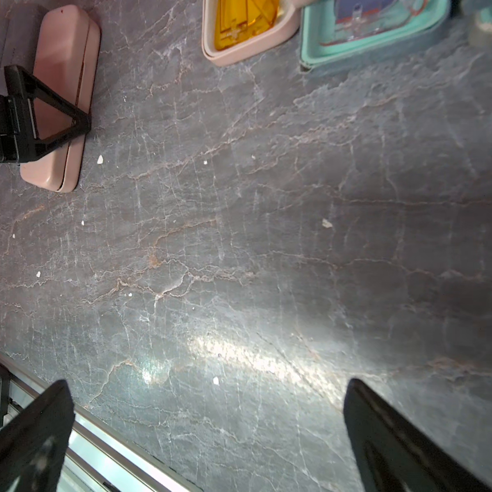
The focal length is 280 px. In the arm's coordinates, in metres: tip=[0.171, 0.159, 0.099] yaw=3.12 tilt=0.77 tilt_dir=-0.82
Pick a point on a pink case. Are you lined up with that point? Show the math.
Pink case: pixel (69, 35)
Where the gripper would land if it went straight down: (289, 338)
Error right in the image ≈ -0.194 m
Error up in the image ≈ 0.241 m
Image right, in the arm's axes = (cos(yaw), sin(yaw)) = (cos(3.12), sin(3.12)) = (-1.000, 0.022)
Image up, in the arm's axes = (-sin(yaw), cos(yaw)) = (-0.022, -1.000)
Move = error right * image right + error up * image up = -0.194 * (-1.000, 0.022) + 0.241 * (-0.022, -1.000) = (0.189, -0.245) m
New position = tip + move = (0.171, 0.159) + (0.189, -0.245) = (0.360, -0.086) m
Length of the move = sqrt(0.189^2 + (-0.245)^2) = 0.309 m
Lined up (within 0.02 m)? 0.309 >= 0.02, so no
